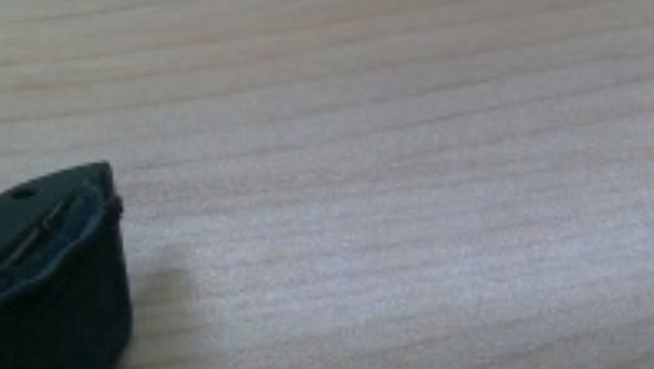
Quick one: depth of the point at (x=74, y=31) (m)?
about 0.122 meters
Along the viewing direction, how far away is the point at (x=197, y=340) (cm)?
about 9.9 centimeters
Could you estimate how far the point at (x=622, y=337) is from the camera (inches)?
about 3.6 inches
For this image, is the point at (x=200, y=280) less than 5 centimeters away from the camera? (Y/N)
N
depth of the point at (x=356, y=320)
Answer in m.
about 0.097 meters
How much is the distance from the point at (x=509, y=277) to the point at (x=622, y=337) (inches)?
about 0.7 inches
